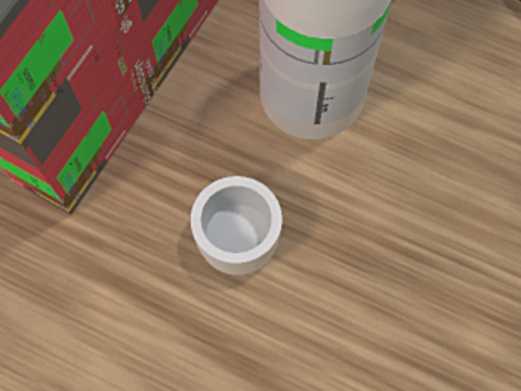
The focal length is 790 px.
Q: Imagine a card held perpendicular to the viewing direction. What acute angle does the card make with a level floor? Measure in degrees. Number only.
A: 21
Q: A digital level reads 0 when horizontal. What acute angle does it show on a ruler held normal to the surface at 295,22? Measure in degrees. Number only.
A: 0
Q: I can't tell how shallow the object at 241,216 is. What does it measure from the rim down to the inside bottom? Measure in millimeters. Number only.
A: 20
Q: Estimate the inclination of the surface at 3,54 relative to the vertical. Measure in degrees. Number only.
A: 0
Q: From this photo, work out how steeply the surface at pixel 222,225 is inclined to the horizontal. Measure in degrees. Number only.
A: 0
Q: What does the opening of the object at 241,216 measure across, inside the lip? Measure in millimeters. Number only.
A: 28
